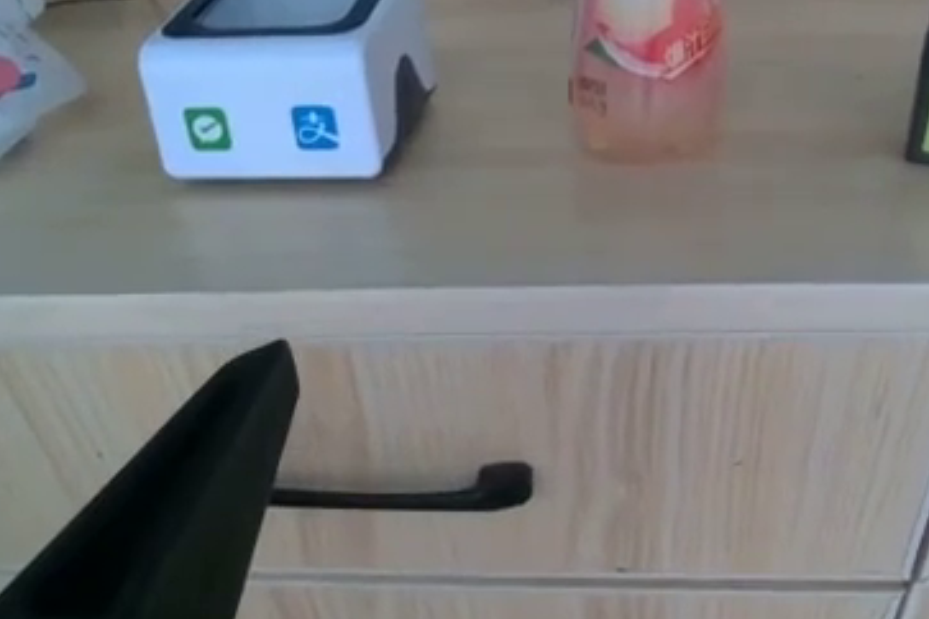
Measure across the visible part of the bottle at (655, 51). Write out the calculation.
Real size ≈ 5.9 cm
Edges: (574, 51), (722, 51)
Apparent size = 722 - 574 = 148 px
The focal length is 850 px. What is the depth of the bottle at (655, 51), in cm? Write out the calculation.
Depth = focal length * real size / apparent size = 850 * 5.9 / 148 = 33.9 cm
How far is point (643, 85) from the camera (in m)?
0.333
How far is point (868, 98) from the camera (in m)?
0.430
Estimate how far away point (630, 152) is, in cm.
36.1
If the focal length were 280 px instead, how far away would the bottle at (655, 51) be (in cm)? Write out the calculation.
Depth = focal length * real size / apparent size = 280 * 5.9 / 148 = 11.2 cm
